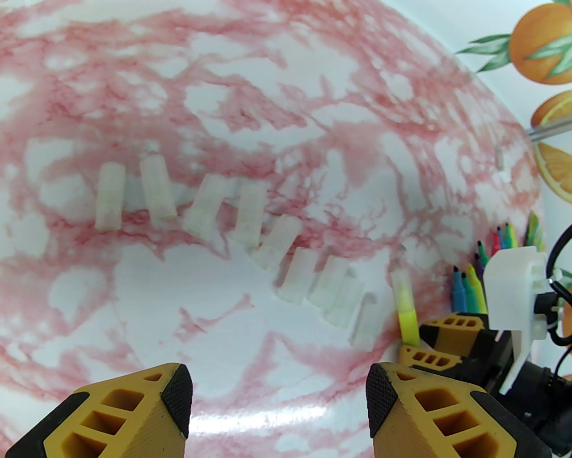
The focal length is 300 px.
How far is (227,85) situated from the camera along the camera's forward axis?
19.3cm

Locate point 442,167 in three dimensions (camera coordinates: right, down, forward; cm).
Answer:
(18.1, -7.0, 29.0)

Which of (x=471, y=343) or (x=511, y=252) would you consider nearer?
(x=511, y=252)

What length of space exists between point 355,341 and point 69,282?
0.653 feet

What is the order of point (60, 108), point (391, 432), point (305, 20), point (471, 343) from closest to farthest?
point (391, 432) < point (60, 108) < point (471, 343) < point (305, 20)

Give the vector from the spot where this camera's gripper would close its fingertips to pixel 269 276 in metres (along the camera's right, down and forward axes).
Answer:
(0.001, -0.017, 0.098)

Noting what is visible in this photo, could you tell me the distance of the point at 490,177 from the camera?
354 millimetres

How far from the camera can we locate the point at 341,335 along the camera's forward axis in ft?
0.681

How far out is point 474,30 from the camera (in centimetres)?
33.5

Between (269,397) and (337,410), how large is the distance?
62 millimetres

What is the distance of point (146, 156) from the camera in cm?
16.5

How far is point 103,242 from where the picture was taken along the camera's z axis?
149 millimetres

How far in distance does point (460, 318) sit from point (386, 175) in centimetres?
14.2

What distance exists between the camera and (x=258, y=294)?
0.185m

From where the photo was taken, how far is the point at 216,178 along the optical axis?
18.3cm

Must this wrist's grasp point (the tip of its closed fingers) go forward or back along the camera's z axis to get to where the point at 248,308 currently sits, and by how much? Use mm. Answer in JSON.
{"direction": "forward", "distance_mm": 89}

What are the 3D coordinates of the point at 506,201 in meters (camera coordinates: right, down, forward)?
(0.371, -0.047, 0.376)

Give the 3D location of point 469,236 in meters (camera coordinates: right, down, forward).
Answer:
(0.226, 0.007, 0.301)

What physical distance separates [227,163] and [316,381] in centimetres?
16.1

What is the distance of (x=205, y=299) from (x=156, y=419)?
0.361ft

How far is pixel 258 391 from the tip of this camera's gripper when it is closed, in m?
0.103

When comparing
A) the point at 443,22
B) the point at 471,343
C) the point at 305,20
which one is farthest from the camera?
the point at 443,22

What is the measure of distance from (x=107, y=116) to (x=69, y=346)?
14.0 cm

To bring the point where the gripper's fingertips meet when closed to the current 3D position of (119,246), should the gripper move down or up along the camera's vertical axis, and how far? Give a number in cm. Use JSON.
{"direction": "up", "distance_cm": 3.7}

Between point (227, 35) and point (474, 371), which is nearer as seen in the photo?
point (474, 371)

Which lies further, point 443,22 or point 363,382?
point 443,22

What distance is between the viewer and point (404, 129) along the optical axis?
26.9 cm
